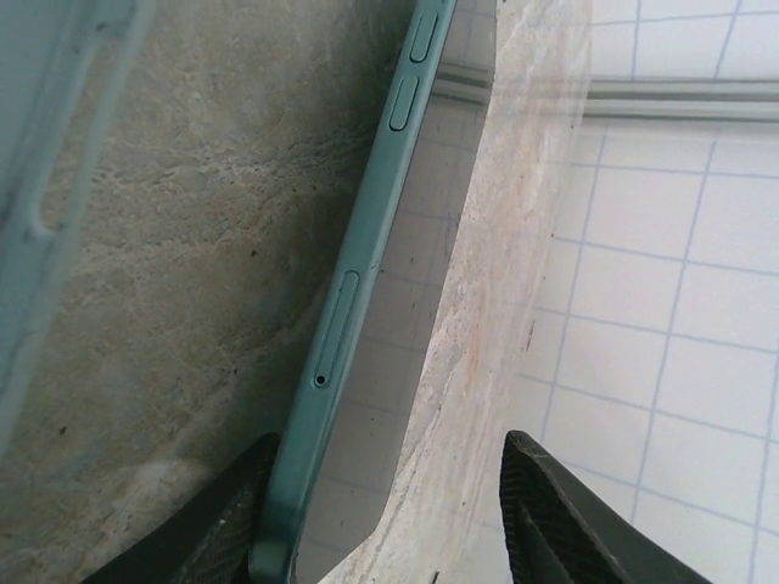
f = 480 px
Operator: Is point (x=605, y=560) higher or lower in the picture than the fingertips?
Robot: Point (x=605, y=560) is lower in the picture.
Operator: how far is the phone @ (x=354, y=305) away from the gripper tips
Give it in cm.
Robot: 3.4 cm, roughly.
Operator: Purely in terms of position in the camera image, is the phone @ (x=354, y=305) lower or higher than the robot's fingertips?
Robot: In the camera image, the phone @ (x=354, y=305) appears higher than the robot's fingertips.
